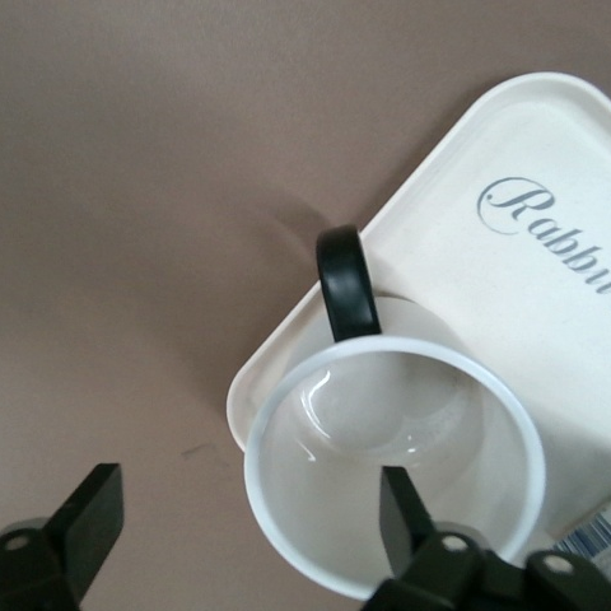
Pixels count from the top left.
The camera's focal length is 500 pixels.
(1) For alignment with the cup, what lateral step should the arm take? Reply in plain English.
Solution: It comes to 0.058 m right.
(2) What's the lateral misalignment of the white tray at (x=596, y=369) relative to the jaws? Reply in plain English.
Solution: I'd say 0.156 m right.
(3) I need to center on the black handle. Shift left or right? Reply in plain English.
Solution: For the black handle, it's right.
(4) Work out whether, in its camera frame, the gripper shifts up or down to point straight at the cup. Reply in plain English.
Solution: Up, in its own frame.
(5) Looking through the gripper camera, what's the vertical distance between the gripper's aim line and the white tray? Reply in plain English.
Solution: You need 0.030 m up.
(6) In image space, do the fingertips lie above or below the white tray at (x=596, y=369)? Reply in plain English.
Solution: The fingertips appear below the white tray at (x=596, y=369) in the frame.
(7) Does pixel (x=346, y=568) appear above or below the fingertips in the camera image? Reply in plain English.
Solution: In the camera image, pixel (x=346, y=568) is below the fingertips.
